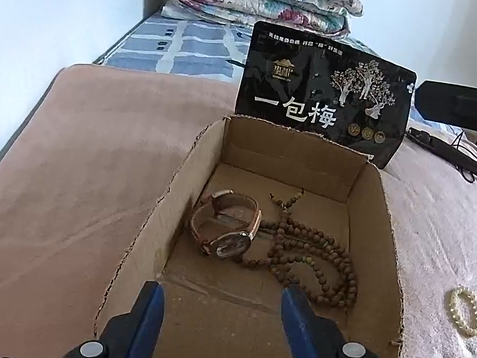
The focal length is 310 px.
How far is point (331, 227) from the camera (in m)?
0.296
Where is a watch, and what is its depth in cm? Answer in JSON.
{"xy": [225, 245], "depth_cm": 23.8}
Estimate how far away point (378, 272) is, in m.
0.216
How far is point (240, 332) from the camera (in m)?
0.207
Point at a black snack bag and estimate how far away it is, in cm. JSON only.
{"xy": [304, 82], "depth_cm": 35.2}
